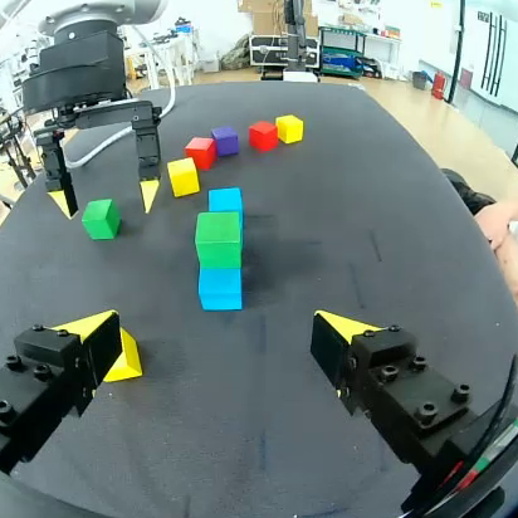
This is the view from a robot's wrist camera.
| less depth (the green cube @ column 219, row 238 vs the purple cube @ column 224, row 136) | The green cube |
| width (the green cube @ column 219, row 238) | 3.0 cm |
